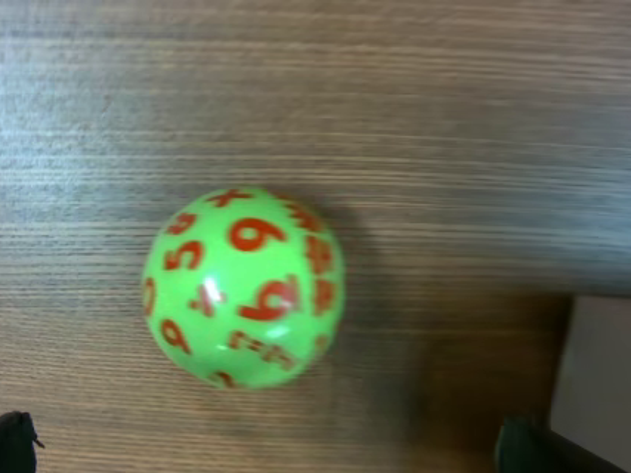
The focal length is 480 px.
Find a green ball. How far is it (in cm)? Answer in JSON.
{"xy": [246, 268], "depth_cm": 13.0}
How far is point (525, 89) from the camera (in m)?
0.182
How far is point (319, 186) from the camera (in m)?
0.188
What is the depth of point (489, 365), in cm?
20.5
